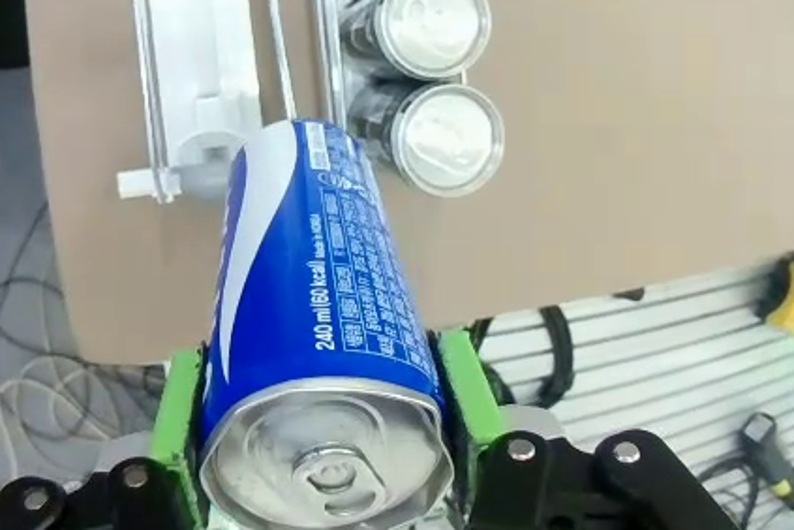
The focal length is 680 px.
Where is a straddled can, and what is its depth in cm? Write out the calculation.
Pixel: (438, 134)
Edges: (424, 190), (428, 84)
Size in pixels = √((428 - 424)² + (190 - 84)²) = 106 px
Actual size ≈ 5.1 cm
Distance = focal length · actual size / size in pixels = 680 · 5.1 / 106 = 32.7 cm
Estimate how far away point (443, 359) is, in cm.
13.0
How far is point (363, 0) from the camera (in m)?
0.366
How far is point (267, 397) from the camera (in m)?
0.112
